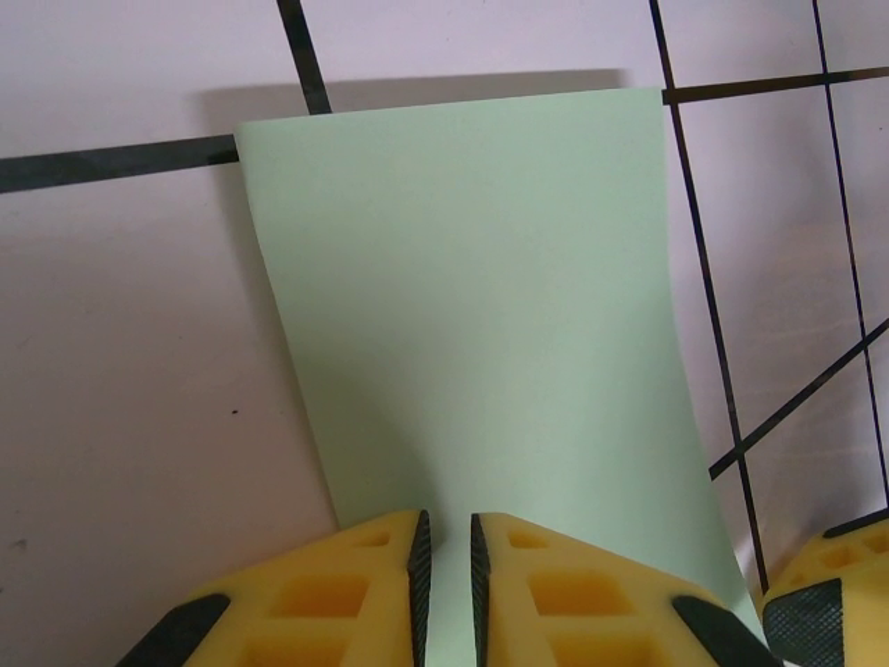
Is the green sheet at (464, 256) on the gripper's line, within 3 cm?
nope
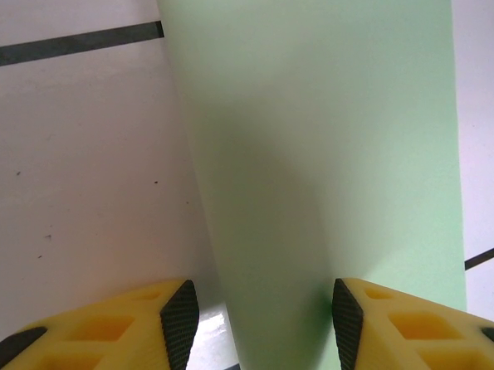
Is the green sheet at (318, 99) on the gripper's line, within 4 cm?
nope
